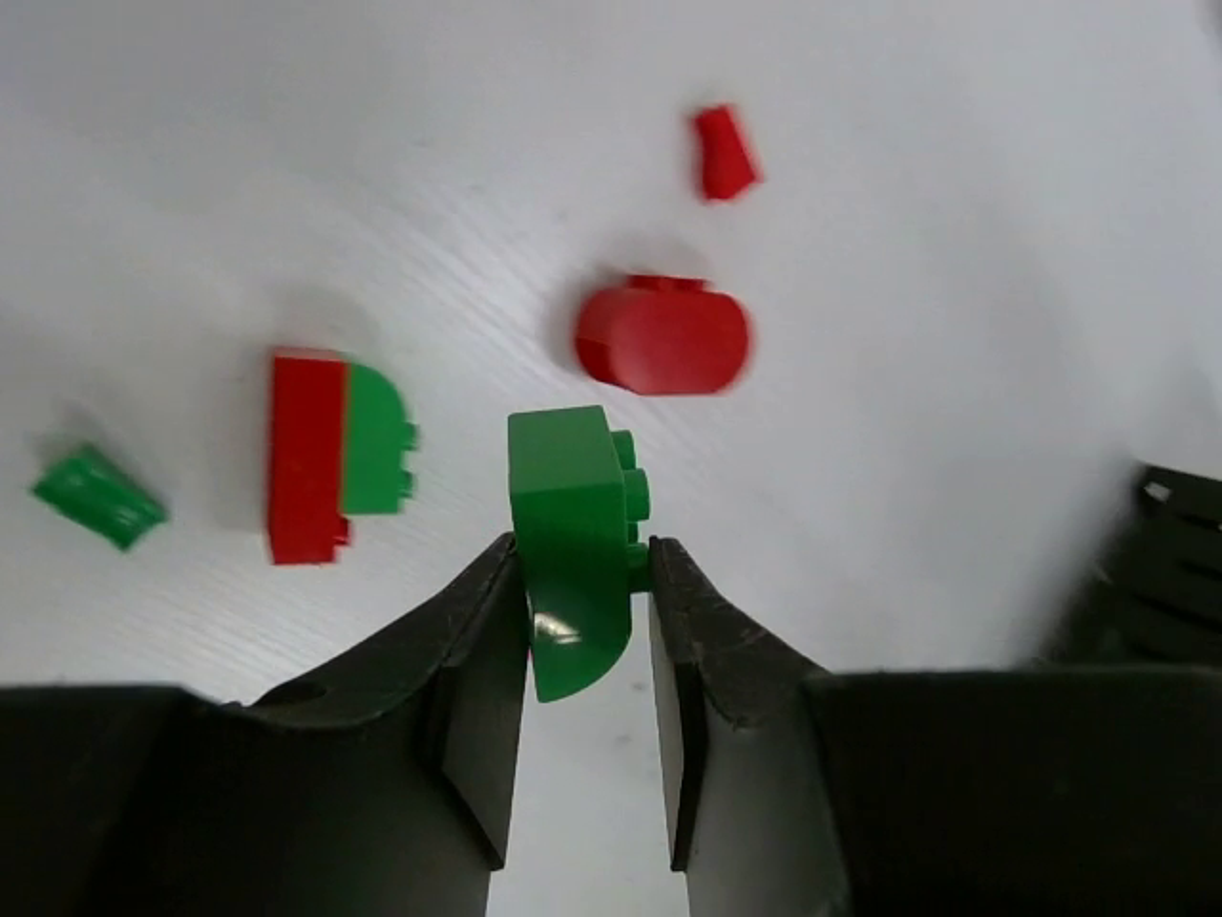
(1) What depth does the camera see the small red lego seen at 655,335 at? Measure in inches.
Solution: 10.6 in.
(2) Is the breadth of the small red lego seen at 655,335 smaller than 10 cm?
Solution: yep
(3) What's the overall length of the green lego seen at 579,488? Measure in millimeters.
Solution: Roughly 52 mm.
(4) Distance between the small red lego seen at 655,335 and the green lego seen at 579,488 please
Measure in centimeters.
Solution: 15.3 cm or so.
